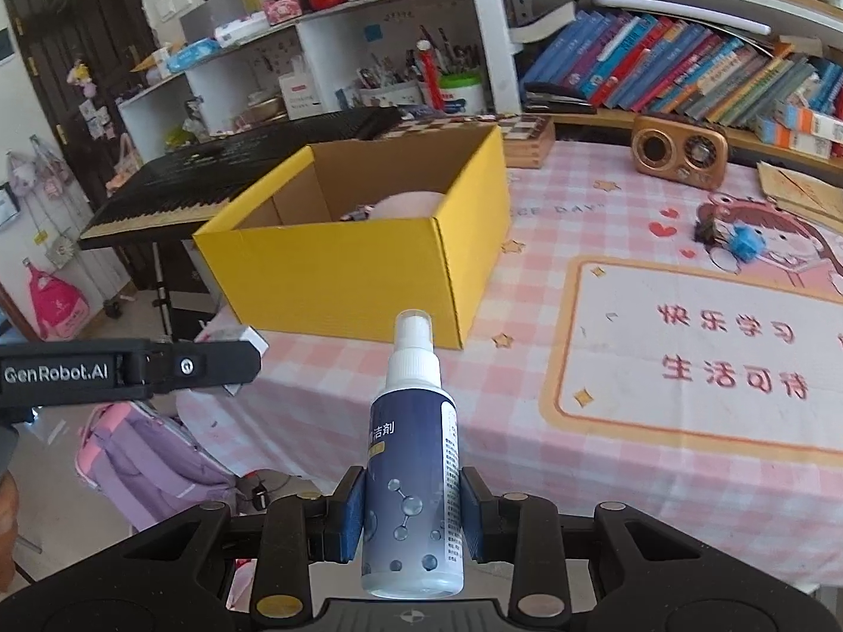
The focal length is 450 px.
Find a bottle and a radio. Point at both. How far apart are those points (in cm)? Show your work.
Bottle: at (411, 525), depth ≈ 11.4 cm
Radio: at (672, 149), depth ≈ 45.5 cm
Offset in the image plane ≈ 47.9 cm
Depth offset = 45.5 - 11.4 = 34.1 cm
Total distance = sqrt(offset in the image plane^2 + depth offset^2) = sqrt(47.9^2 + 34.1^2) = 58.8 cm
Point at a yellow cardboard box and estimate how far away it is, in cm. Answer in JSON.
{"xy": [295, 270], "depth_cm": 34.8}
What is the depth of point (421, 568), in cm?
10.6
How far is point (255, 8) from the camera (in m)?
0.827
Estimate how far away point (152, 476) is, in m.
0.910
